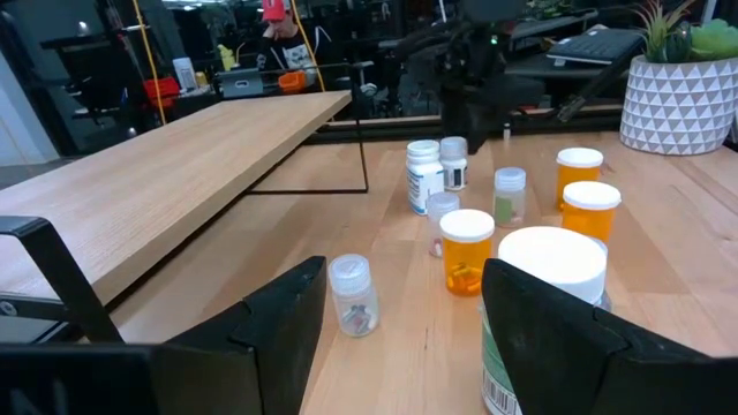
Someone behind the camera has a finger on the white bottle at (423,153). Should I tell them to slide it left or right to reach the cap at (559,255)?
right

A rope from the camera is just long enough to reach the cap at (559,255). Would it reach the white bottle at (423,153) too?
no

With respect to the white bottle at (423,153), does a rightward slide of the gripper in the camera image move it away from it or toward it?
toward it

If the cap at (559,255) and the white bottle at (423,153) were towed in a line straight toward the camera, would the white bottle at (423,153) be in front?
no

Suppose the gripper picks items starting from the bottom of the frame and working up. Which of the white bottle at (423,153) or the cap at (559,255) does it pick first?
the cap

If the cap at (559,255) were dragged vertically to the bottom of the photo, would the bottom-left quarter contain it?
no

